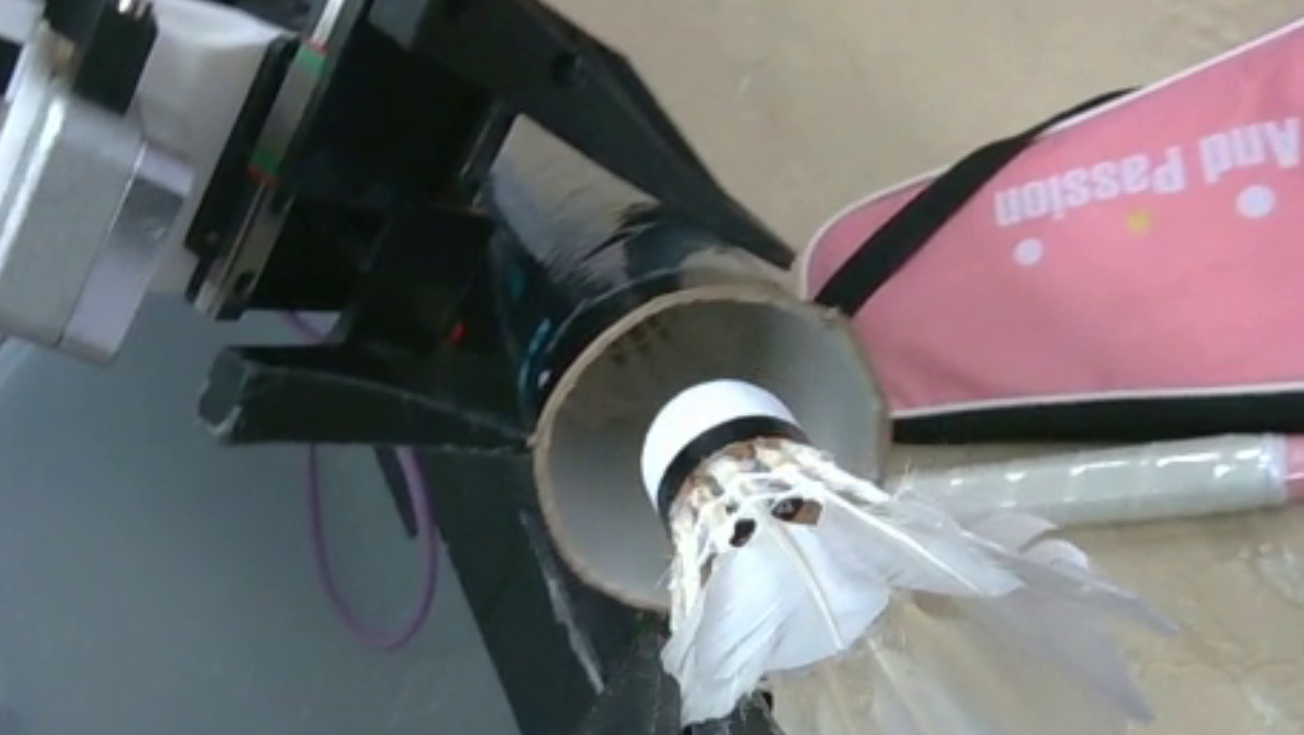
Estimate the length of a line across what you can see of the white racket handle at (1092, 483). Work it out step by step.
Real size ≈ 2.5 cm
Endpoints: (1089, 452), (1096, 523)
Size in pixels = √((1096 − 1089)² + (523 − 452)²) = 71 px
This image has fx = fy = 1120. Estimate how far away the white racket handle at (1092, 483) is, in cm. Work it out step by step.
Depth = focal length × real size ÷ size in pixels = 1120 × 2.5 ÷ 71 = 39.4 cm
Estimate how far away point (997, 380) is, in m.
0.416
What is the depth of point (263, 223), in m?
0.239
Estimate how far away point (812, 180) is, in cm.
50.8
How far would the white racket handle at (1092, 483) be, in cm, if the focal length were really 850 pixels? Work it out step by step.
Depth = focal length × real size ÷ size in pixels = 850 × 2.5 ÷ 71 = 29.9 cm
